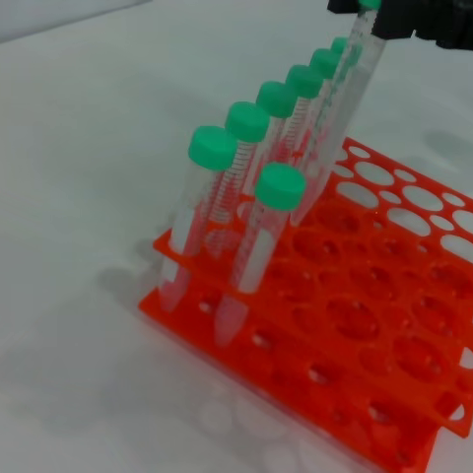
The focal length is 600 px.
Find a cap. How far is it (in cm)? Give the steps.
Pixel: (281, 186)
Edge pixels: (258, 179), (303, 194)
Size in pixels = √((303 − 258)² + (194 − 179)²) = 47 px
Actual size ≈ 2.0 cm
Distance = focal length × actual size / size in pixels = 600 × 2.0 / 47 = 25.5 cm
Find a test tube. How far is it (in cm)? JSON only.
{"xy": [213, 145], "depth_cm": 26.1}
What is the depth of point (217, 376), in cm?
31.0
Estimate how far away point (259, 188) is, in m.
0.257
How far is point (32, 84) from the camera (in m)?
0.473
